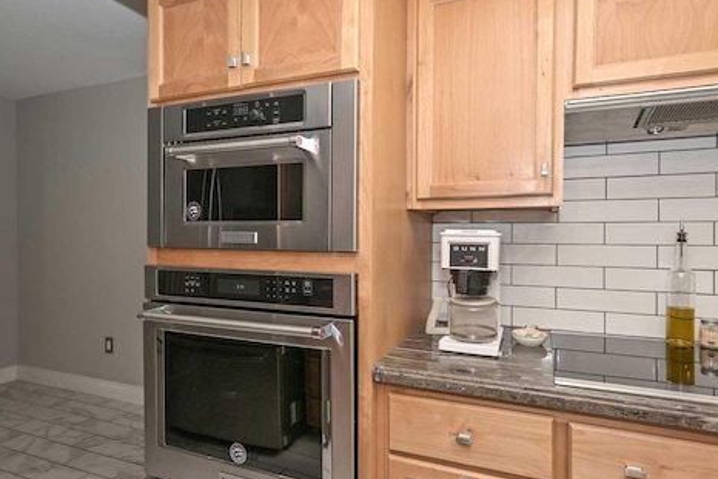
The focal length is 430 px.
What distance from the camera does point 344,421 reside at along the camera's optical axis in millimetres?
1276

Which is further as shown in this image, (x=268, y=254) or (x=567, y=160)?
(x=567, y=160)

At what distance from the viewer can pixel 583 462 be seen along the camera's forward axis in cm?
108

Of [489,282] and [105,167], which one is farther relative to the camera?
[105,167]

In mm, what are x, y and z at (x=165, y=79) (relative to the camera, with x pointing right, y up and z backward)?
(-692, 576, -1554)

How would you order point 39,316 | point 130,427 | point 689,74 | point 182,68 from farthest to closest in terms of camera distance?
point 39,316
point 130,427
point 182,68
point 689,74

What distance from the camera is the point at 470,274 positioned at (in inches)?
58.9

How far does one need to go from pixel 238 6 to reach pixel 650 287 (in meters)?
1.76

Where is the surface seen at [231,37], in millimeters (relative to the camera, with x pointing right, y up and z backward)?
(-421, 671, -1432)

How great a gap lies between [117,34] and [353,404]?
8.06 feet

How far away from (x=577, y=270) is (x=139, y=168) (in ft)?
9.65

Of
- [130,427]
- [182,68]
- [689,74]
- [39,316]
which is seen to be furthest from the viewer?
[39,316]

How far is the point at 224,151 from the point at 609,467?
139cm

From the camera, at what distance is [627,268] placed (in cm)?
160

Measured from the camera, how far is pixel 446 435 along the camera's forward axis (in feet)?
4.01

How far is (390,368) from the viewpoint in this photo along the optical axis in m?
1.27

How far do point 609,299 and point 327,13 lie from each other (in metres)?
1.43

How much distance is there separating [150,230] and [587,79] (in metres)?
1.54

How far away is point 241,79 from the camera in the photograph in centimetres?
142

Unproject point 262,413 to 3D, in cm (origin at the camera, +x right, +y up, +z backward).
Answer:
(-30, -54, -135)

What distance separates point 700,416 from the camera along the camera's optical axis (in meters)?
0.97

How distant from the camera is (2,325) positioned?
371 cm
